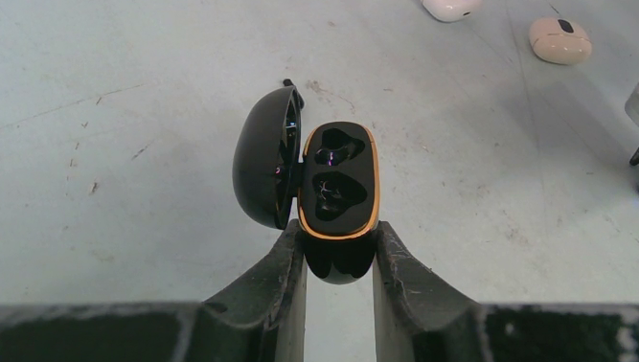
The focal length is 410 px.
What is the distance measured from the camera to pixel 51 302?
8.06 inches

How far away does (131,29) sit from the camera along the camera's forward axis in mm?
299

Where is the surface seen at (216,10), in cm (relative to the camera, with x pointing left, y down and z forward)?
(7.8, -13.1, 32.2)

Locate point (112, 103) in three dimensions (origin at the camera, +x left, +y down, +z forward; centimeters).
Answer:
(12.8, -4.8, 26.6)

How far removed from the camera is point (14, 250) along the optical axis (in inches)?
8.44

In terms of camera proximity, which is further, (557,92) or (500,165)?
(557,92)

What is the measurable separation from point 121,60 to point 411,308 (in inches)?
10.91

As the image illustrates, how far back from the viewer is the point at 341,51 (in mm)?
319

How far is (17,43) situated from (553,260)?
0.372 metres

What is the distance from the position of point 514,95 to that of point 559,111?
0.040 metres

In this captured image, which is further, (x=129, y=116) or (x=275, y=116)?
(x=129, y=116)

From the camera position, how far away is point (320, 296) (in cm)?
22.2

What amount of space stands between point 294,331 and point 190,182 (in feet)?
0.552

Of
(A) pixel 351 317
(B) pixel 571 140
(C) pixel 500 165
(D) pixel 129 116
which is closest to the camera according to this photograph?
(A) pixel 351 317

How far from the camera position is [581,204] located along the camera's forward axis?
0.278 meters

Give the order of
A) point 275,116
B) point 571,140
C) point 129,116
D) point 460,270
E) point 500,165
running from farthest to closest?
point 571,140
point 500,165
point 129,116
point 460,270
point 275,116

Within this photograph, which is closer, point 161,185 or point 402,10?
point 161,185

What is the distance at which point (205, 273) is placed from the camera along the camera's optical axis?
0.221m

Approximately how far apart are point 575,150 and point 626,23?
0.706 feet

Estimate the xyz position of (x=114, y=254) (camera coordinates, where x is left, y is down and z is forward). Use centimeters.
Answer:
(10.5, 3.8, 22.0)

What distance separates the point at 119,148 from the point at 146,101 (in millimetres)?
38

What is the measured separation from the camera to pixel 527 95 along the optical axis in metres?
0.325

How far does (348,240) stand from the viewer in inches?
4.16
